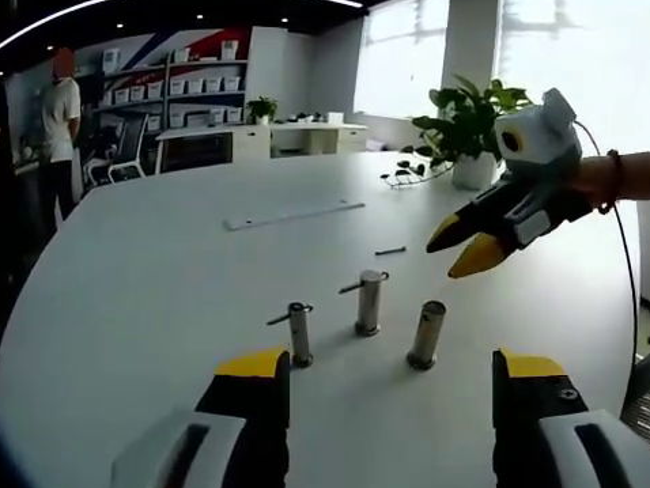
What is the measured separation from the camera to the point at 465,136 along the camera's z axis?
0.698 metres

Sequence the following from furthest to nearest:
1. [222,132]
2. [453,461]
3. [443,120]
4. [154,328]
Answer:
[222,132] > [443,120] > [154,328] > [453,461]

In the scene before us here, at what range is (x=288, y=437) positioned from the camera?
0.576ft

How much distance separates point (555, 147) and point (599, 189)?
0.234 feet

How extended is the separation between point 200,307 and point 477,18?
10.687 ft

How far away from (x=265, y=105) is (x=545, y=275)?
11.290 ft

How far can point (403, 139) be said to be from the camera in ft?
10.940

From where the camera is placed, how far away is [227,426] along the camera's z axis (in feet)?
0.208

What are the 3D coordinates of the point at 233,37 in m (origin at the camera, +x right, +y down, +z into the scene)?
(-2.013, -3.853, 4.318)

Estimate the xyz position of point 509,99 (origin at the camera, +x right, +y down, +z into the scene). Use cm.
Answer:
(50.7, -41.5, 62.0)

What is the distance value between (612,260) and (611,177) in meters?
0.410

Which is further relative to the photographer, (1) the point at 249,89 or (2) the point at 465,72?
(1) the point at 249,89

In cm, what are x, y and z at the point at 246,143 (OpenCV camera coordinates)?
(-85.8, -102.9, 283.7)

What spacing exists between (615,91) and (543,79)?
687mm

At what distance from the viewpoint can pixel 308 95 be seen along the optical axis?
535.5 cm

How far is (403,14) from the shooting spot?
290.4cm

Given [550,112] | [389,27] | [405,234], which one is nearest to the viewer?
[550,112]

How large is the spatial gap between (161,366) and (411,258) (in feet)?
1.160

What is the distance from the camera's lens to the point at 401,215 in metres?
0.570

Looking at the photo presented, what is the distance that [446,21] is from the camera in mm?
2260

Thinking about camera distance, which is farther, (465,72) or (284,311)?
(465,72)

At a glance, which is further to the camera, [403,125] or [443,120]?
[403,125]

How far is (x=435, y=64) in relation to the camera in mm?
2672
